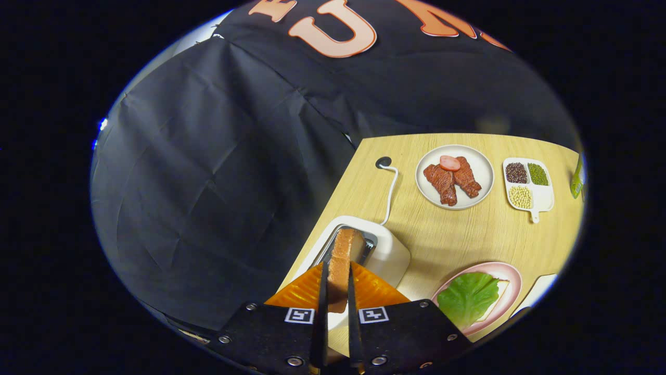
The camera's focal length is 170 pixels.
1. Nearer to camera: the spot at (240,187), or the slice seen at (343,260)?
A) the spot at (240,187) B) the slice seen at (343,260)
B
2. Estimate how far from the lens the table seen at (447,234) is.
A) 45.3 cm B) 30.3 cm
B
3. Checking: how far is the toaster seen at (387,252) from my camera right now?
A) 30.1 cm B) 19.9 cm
B
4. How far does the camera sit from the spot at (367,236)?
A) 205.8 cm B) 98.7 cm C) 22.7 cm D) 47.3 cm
C
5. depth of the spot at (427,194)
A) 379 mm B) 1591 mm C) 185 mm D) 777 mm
A
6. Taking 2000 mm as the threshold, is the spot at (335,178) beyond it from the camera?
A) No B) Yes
A
